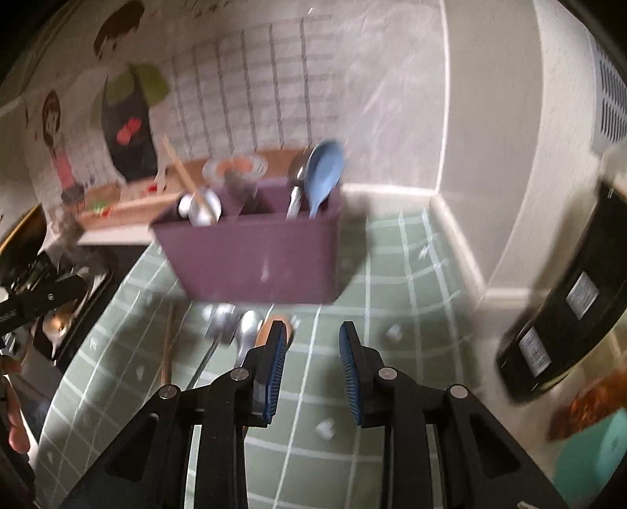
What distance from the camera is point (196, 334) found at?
0.228 meters

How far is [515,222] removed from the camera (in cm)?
12.9

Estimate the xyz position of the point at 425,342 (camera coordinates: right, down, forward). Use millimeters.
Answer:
(104, 71, 197)

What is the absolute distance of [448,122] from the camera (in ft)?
0.782

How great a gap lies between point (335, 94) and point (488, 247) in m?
0.252

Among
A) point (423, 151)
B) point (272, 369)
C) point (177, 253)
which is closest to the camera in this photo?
point (272, 369)

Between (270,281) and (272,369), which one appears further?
(270,281)

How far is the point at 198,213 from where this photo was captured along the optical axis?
243 mm

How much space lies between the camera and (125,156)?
1.122ft

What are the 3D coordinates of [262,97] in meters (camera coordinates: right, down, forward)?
(-0.068, -0.229, 0.265)

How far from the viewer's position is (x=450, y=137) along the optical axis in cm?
24.0

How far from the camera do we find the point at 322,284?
22.4cm

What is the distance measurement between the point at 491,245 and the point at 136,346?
1.243 ft

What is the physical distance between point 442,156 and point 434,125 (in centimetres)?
4.7

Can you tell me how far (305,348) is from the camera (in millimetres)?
211

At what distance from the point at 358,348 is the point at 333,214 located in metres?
0.112

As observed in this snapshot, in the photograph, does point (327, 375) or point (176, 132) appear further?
point (176, 132)

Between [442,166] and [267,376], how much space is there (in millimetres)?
339

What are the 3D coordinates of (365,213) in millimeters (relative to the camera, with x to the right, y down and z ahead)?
(77, -77, 347)

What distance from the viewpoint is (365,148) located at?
0.972ft

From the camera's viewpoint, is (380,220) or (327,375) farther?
(380,220)

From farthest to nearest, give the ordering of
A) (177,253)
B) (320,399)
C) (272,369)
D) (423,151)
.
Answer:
(423,151), (177,253), (320,399), (272,369)

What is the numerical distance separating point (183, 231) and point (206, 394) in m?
0.166
